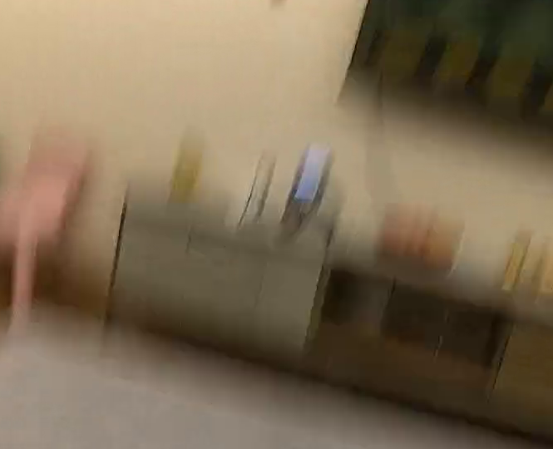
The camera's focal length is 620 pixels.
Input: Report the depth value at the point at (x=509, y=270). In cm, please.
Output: The camera is 167.4 cm from the point at (x=509, y=270).
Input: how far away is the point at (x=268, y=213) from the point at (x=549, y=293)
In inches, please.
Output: It comes to 31.0 in.
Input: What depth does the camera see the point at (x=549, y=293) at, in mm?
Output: Somewhere near 1556 mm.
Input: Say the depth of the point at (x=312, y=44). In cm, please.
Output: Maybe 178.5 cm.
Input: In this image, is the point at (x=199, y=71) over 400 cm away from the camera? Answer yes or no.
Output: No
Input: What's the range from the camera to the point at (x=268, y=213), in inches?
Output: Roughly 65.6 in from the viewpoint.
